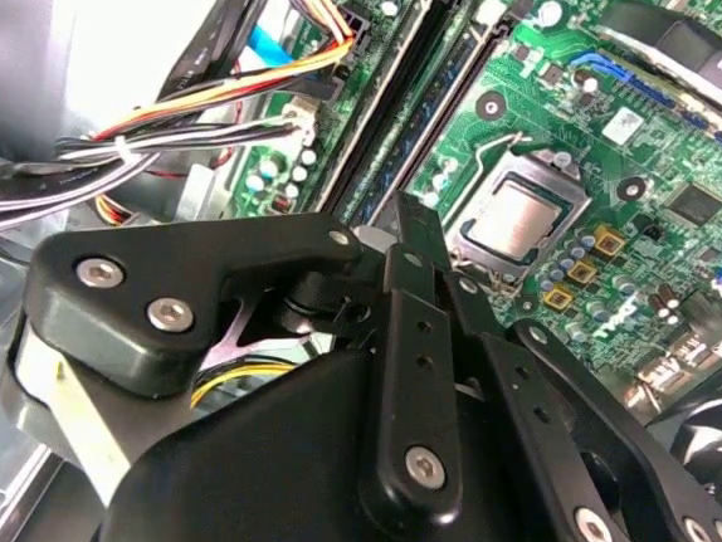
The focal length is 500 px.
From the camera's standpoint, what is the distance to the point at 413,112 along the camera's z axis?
0.198m

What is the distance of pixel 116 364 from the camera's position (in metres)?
0.072

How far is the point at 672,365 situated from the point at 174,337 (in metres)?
0.278

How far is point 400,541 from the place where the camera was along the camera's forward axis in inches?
2.47

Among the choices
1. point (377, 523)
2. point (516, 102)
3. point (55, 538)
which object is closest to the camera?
point (377, 523)

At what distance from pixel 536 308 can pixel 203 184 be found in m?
0.177

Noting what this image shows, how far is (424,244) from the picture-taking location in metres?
0.141

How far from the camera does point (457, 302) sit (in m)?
0.120

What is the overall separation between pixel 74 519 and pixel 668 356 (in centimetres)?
30.6

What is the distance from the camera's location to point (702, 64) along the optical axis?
121 mm

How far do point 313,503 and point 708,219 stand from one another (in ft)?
0.756

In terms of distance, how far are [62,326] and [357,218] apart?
0.164m

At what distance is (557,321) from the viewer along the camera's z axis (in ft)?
0.853

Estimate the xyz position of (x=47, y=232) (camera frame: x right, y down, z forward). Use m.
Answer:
(-0.123, -0.015, 0.195)

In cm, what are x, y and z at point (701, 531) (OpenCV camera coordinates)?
(5.7, 4.4, 8.2)

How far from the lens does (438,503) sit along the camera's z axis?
62 millimetres

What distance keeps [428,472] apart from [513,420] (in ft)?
0.079

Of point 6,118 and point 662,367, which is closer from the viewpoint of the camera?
point 6,118

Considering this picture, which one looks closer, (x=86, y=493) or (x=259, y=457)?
(x=259, y=457)

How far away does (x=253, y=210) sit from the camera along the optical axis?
23.4cm

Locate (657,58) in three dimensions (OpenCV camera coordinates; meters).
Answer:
(0.076, -0.054, 0.123)

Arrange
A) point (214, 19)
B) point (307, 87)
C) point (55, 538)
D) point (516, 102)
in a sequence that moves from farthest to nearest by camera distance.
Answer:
point (55, 538) → point (516, 102) → point (307, 87) → point (214, 19)

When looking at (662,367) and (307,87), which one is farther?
(662,367)
